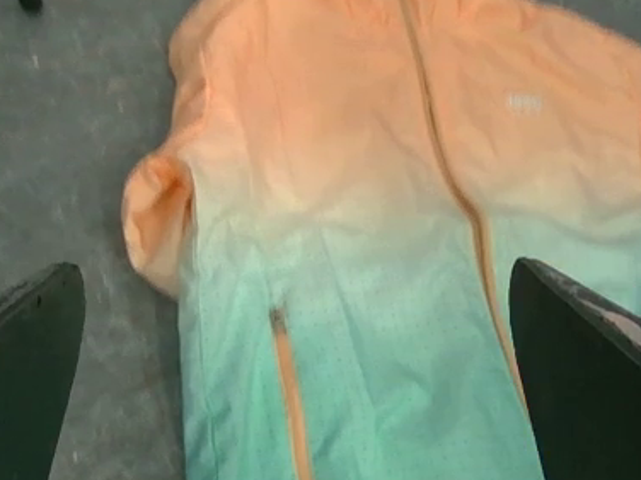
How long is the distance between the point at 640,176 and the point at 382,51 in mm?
278

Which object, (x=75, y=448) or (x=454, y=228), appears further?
(x=454, y=228)

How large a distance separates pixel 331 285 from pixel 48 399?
1.389 ft

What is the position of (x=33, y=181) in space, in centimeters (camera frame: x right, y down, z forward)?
(-21.3, -4.4, 53.8)

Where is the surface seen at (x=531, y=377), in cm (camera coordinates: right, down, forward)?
(3.8, 2.4, 13.5)

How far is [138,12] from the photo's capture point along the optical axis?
0.65 metres

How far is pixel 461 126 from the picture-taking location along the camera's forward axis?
68.1 centimetres

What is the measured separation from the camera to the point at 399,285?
1.892 ft

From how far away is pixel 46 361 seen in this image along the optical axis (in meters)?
0.13

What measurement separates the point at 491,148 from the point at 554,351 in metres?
0.58

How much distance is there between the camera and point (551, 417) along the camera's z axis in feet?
0.41

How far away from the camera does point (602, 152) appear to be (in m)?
0.72

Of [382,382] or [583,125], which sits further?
[583,125]

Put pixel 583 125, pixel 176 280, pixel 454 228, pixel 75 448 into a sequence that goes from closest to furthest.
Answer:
1. pixel 75 448
2. pixel 176 280
3. pixel 454 228
4. pixel 583 125

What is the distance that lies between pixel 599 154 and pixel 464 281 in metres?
0.23

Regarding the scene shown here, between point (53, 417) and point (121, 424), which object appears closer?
point (53, 417)

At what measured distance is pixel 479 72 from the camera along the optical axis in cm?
72.2

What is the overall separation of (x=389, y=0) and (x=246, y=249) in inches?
13.55

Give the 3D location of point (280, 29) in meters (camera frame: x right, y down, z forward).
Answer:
(-0.037, -0.192, 0.657)

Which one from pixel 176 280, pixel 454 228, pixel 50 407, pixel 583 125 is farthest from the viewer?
pixel 583 125

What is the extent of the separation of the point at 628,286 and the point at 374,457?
290 millimetres

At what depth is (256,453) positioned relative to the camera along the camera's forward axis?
18.72 inches

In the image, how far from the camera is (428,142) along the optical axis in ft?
2.18
